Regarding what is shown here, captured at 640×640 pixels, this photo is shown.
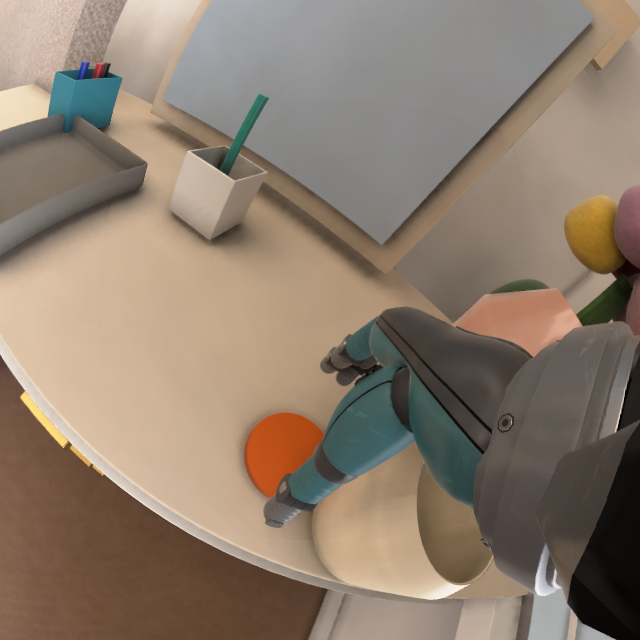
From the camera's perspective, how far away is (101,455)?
0.128 m

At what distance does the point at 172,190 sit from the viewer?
1.040 feet

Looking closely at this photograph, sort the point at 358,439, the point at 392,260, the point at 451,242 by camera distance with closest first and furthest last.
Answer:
1. the point at 358,439
2. the point at 392,260
3. the point at 451,242

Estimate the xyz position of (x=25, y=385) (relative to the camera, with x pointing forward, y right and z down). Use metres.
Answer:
(0.182, -0.328, 0.073)

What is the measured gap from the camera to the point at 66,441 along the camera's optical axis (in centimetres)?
23.1

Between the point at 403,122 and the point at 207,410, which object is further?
the point at 403,122

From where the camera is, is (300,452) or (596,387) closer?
(596,387)

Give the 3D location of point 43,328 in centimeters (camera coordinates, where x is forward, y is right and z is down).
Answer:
(14.1, -21.3, 0.7)

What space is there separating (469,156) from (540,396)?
0.387 meters

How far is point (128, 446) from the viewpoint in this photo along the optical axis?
14.4 cm

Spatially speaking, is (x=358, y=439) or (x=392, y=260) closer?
(x=358, y=439)

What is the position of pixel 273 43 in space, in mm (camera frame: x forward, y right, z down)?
(257, -66, -394)

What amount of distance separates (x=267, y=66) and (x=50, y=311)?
0.406 m

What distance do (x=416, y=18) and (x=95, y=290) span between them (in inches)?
18.78

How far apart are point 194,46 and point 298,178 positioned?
1.043ft

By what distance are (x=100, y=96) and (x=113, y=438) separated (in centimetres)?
50.1

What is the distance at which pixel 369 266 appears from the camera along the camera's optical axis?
48.9cm

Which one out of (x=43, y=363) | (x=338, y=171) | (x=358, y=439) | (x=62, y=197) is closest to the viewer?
(x=358, y=439)

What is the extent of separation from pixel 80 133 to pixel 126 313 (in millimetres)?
353

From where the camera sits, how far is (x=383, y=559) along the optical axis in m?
0.113

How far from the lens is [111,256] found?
8.39 inches

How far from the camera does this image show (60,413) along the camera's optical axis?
0.124 meters

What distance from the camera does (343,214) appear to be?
15.48 inches
